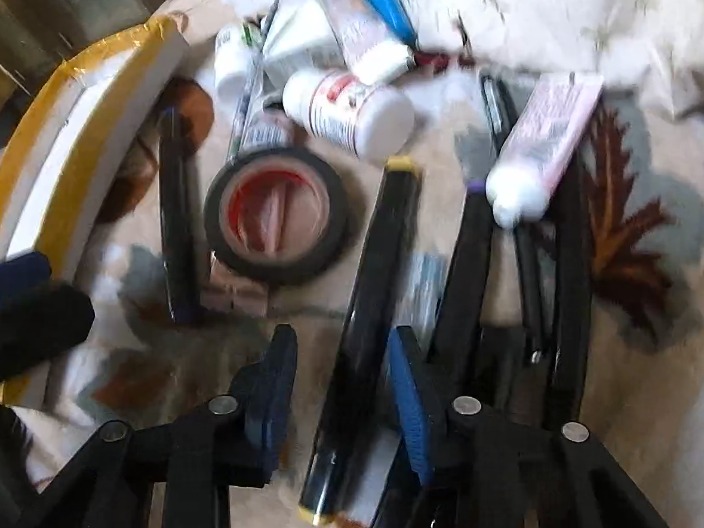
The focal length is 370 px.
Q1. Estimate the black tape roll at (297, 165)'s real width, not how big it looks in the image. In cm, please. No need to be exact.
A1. About 6cm.

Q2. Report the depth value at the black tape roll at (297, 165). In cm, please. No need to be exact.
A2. About 15cm.

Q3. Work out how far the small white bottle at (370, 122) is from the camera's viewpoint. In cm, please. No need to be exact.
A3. About 14cm.

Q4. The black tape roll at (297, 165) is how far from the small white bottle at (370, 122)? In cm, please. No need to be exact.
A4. About 4cm.

